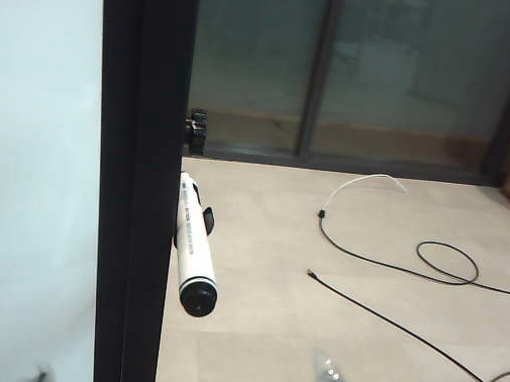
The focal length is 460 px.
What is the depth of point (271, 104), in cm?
219.9
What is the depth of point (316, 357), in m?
1.264
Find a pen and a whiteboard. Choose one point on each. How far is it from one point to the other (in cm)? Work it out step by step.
Pen: pixel (192, 249), depth ≈ 20.4 cm
Whiteboard: pixel (3, 184), depth ≈ 21.2 cm
Difference across the image ≈ 9.2 cm
Depth difference = 21.2 - 20.4 = 0.8 cm
Distance = sqrt(difference across the image^2 + depth difference^2) = sqrt(9.2^2 + 0.8^2) = 9.2 cm
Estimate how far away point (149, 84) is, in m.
0.185
